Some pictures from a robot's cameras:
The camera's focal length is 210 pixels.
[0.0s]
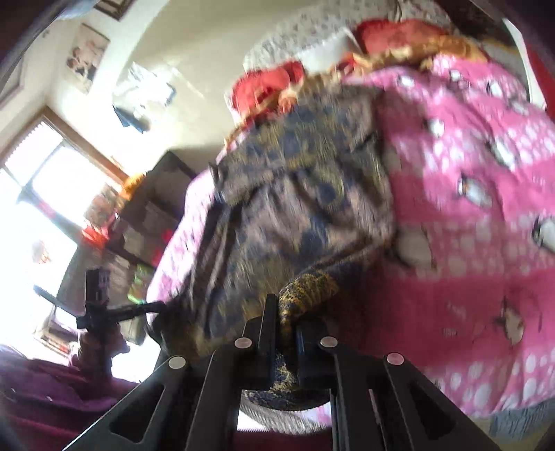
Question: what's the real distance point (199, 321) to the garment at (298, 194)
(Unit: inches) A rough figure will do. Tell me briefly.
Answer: 10 in

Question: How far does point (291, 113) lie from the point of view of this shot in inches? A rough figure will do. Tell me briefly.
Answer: I'd estimate 17 in.

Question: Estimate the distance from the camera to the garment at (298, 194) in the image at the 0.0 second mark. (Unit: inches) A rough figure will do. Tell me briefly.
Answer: Somewhere near 13 in.

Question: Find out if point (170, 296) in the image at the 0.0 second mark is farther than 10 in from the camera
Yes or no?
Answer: Yes.

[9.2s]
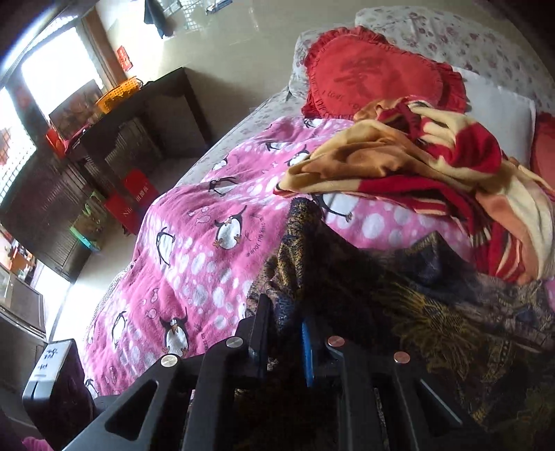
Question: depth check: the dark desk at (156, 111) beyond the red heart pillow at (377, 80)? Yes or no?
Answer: Yes.

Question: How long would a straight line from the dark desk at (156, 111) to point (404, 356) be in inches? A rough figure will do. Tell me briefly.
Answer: They're about 82 in apart.

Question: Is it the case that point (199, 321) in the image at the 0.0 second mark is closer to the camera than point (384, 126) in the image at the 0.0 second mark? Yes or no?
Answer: No.

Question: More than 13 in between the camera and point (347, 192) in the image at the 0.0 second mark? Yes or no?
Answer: No.

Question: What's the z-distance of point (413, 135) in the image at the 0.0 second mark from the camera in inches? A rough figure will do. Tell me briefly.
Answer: The depth is 9 in.

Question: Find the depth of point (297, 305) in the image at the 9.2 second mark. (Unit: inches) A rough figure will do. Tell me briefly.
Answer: Roughly 4 in from the viewpoint.

